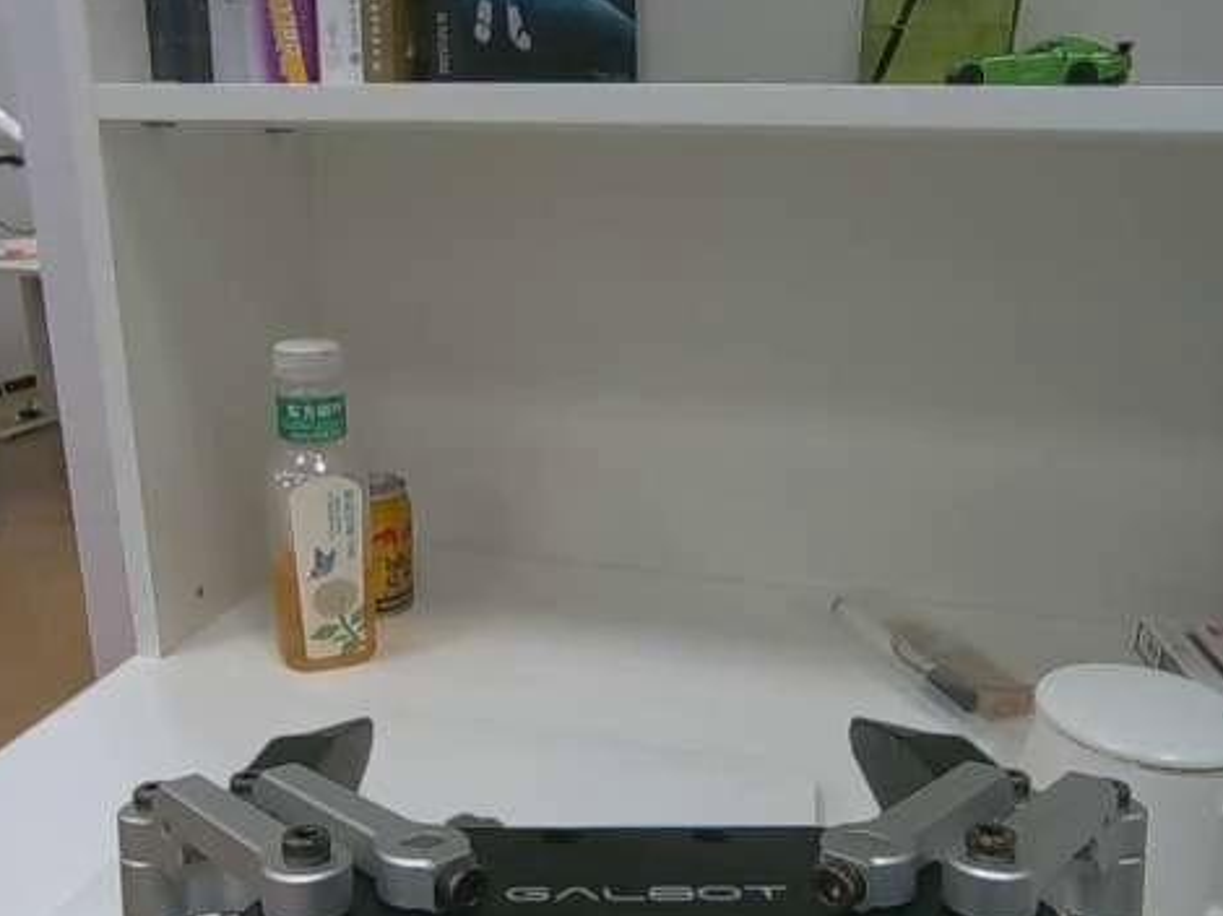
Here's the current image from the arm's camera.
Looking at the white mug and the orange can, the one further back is the orange can.
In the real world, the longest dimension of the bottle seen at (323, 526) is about 20.2 cm.
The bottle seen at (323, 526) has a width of 5.3 cm.
